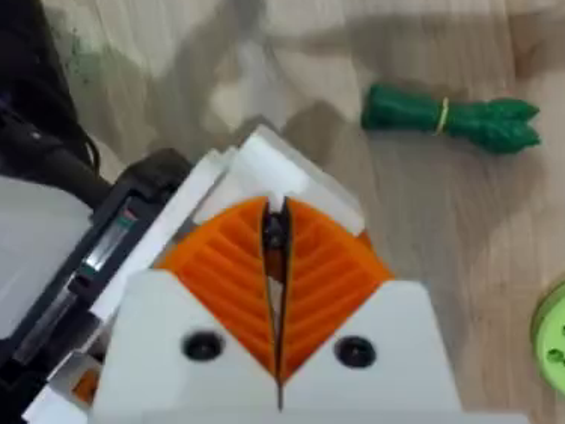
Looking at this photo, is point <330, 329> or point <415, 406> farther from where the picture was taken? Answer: Farther: point <330, 329>
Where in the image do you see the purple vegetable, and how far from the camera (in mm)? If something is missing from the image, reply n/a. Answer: n/a
